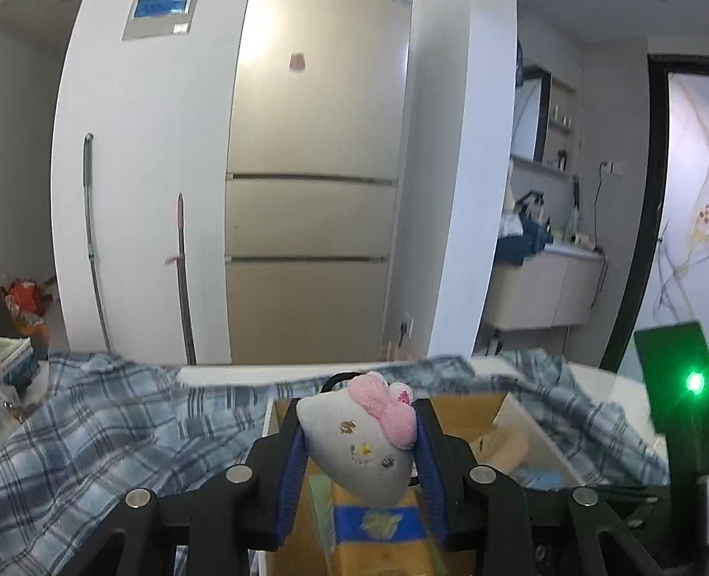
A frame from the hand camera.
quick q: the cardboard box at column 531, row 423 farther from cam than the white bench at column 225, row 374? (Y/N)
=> N.
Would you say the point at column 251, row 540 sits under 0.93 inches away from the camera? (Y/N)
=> N.
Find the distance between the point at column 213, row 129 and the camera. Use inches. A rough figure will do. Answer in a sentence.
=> The z-distance from the camera to the point at column 213, row 129 is 51 inches.
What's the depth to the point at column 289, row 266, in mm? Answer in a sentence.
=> The estimated depth of the point at column 289, row 266 from the camera is 1057 millimeters.
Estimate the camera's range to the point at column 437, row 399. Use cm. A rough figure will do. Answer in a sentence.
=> Seen from the camera, the point at column 437, row 399 lies at a depth of 32 centimeters.
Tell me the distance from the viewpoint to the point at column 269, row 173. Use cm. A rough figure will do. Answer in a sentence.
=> The depth of the point at column 269, row 173 is 95 centimeters.
